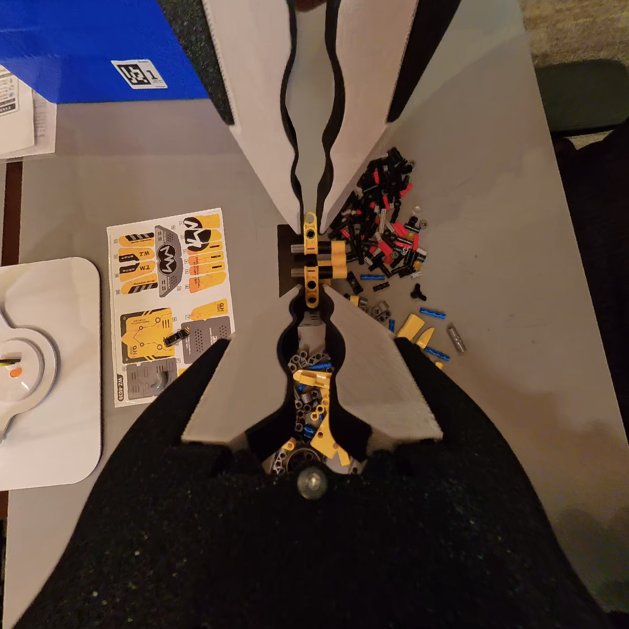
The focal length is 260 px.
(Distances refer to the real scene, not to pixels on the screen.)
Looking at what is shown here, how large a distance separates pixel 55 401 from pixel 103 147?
0.281 m

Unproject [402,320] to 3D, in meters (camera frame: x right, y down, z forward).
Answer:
(0.086, 0.006, 0.259)

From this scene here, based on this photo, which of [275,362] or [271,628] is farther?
[275,362]

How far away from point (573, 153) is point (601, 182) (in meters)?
0.121

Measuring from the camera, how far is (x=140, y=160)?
0.976 ft

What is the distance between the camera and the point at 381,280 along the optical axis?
0.265 meters

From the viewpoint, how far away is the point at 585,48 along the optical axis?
1031mm

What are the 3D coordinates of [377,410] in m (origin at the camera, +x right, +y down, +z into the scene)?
(0.017, 0.026, 0.071)

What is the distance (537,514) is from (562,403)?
10.47 inches

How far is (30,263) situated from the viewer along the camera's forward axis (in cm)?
28.5

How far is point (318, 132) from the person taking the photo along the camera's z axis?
0.289m

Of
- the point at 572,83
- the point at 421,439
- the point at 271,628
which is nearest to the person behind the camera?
the point at 271,628

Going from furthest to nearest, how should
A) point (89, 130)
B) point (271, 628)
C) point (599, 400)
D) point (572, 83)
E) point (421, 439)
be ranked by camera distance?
point (572, 83)
point (89, 130)
point (599, 400)
point (421, 439)
point (271, 628)

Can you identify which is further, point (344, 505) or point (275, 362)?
point (275, 362)

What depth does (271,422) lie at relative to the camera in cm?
6.8

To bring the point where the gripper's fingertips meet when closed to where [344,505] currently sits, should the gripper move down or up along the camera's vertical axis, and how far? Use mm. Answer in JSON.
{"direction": "down", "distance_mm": 50}

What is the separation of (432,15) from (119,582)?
0.155 metres

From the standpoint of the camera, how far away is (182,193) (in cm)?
29.0

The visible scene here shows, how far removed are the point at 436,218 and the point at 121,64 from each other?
0.351 metres

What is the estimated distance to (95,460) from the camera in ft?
0.836

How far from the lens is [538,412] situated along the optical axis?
0.788 ft

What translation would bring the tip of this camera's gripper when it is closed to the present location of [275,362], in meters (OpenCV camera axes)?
(-0.013, 0.030, -0.067)

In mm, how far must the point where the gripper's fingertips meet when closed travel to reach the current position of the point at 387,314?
125

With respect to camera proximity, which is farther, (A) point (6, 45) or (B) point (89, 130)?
(B) point (89, 130)

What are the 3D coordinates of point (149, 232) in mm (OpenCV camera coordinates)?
(-179, -89, 286)

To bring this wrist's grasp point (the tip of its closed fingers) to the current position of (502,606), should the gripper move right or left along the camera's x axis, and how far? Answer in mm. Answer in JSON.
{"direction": "right", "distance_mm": 27}

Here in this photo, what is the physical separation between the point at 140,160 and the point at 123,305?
0.165 metres
